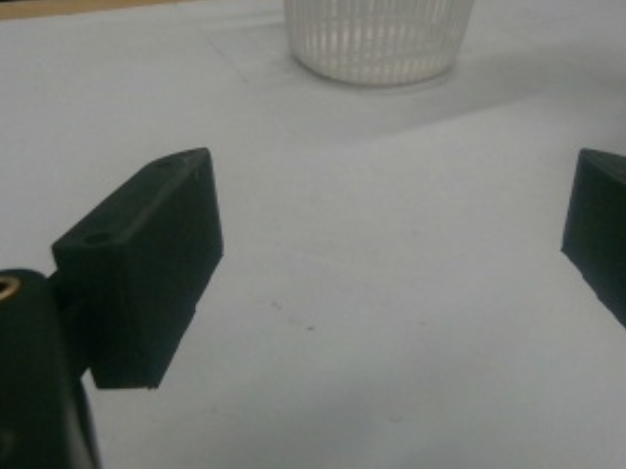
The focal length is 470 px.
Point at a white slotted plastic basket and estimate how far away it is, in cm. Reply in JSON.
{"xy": [377, 1], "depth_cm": 27.2}
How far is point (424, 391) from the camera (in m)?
0.158
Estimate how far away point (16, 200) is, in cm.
20.3
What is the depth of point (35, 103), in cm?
26.2
